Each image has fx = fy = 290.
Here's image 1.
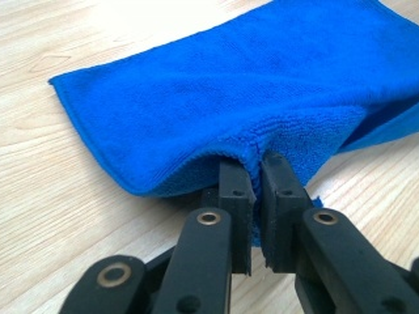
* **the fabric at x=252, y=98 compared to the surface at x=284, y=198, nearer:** surface at x=284, y=198
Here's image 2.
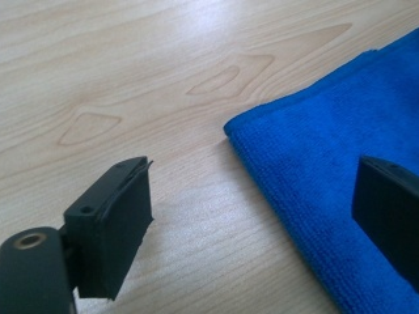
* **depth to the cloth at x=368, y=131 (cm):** 15.1
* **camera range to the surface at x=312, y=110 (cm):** 15.2
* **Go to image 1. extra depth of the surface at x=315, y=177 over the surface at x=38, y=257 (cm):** 2.5
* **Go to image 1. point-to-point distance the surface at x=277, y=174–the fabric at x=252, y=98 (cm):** 12.0
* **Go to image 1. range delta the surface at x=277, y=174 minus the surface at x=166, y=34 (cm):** -15.8
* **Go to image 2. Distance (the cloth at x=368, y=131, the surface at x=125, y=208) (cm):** 13.5
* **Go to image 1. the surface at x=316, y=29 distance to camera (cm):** 24.9
